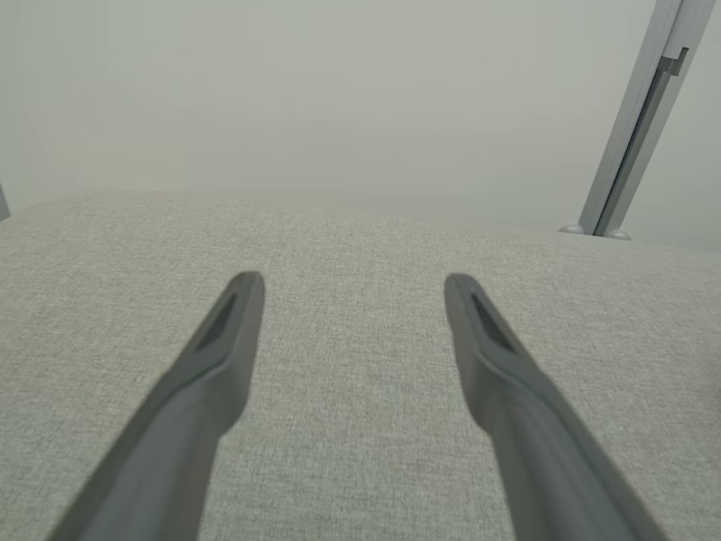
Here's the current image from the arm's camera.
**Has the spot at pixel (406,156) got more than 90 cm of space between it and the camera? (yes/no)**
no

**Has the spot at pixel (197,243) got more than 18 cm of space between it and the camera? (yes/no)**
yes

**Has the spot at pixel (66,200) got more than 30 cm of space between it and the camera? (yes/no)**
yes

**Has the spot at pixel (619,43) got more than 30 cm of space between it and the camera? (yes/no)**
yes

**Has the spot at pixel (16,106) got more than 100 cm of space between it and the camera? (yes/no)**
no

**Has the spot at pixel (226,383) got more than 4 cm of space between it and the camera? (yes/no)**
yes

